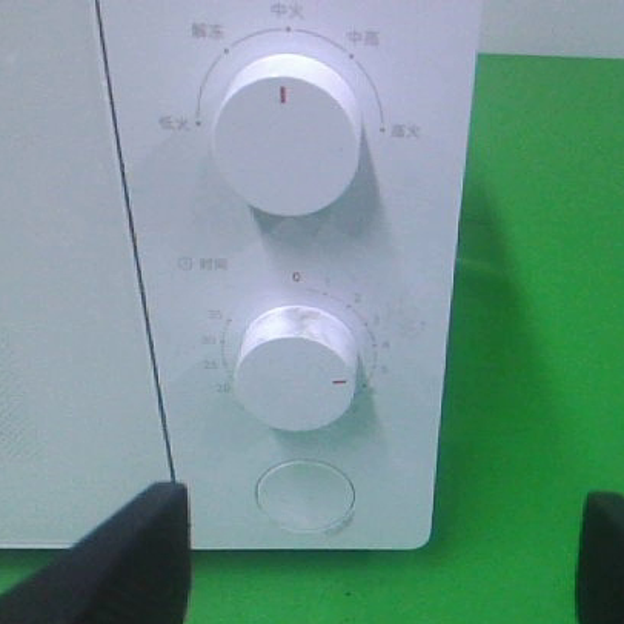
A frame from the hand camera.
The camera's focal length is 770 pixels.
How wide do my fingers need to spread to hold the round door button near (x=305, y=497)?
roughly 0.034 m

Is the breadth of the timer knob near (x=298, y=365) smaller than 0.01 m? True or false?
false

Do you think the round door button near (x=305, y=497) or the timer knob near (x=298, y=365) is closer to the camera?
the timer knob

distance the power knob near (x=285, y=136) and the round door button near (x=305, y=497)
roughly 0.137 m

